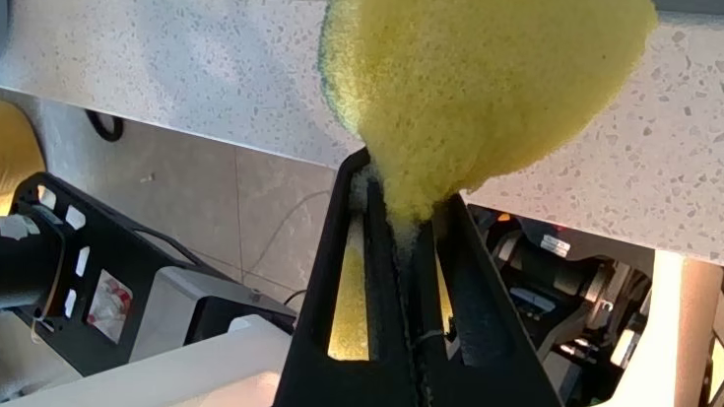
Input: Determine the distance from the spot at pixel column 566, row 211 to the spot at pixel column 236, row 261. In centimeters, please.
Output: It comes to 161.1 centimeters.
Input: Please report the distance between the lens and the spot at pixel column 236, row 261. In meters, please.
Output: Roughly 1.841 meters.
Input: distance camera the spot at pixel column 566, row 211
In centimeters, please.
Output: Estimated at 30.7 centimeters.
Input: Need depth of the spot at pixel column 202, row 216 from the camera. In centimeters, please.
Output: The camera is 187.8 centimeters from the spot at pixel column 202, row 216.
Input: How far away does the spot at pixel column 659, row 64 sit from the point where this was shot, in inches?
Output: 10.4 inches or so.
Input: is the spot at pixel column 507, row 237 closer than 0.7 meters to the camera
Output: No
